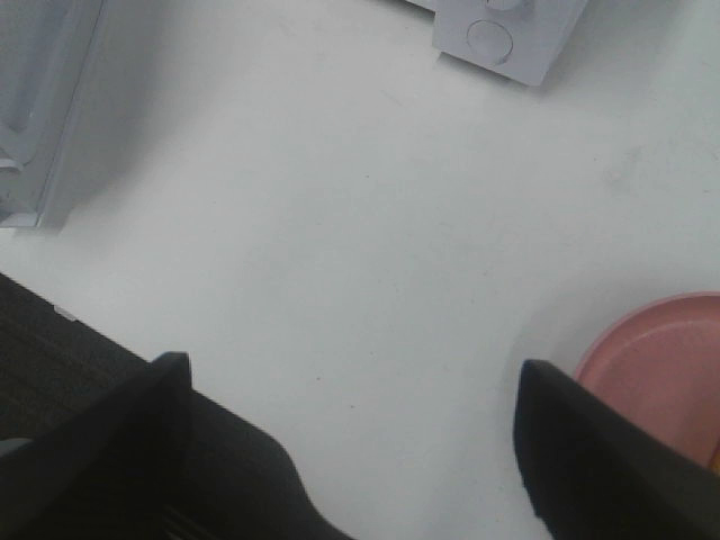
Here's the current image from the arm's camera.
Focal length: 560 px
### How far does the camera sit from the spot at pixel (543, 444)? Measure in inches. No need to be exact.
4 inches

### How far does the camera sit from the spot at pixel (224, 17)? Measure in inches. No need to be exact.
19 inches

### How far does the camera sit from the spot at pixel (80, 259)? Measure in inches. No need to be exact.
16 inches

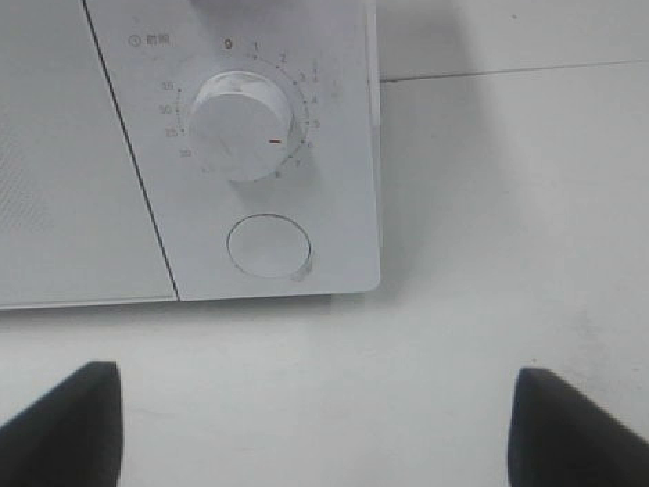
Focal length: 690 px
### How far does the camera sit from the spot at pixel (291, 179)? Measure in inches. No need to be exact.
11 inches

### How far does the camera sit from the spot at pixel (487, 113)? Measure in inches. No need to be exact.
18 inches

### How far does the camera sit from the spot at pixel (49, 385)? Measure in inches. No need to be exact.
12 inches

